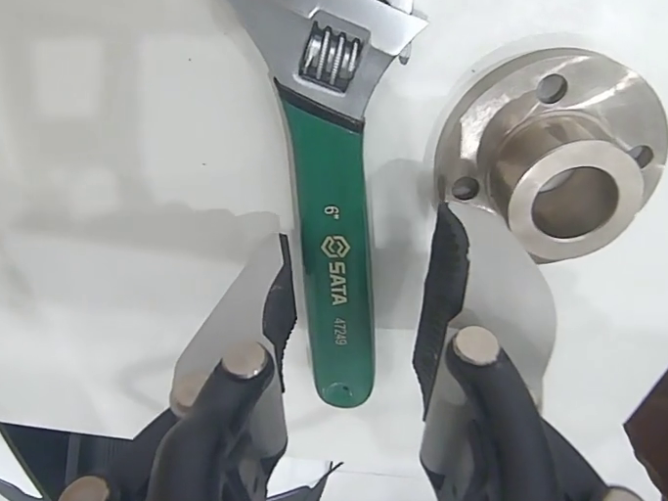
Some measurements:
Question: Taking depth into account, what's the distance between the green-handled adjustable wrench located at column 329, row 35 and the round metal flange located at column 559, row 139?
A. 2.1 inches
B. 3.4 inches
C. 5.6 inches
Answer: A. 2.1 inches

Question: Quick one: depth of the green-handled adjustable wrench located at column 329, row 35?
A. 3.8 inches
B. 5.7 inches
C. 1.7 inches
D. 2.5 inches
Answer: A. 3.8 inches

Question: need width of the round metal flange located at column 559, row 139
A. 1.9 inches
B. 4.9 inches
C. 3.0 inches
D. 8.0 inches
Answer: A. 1.9 inches

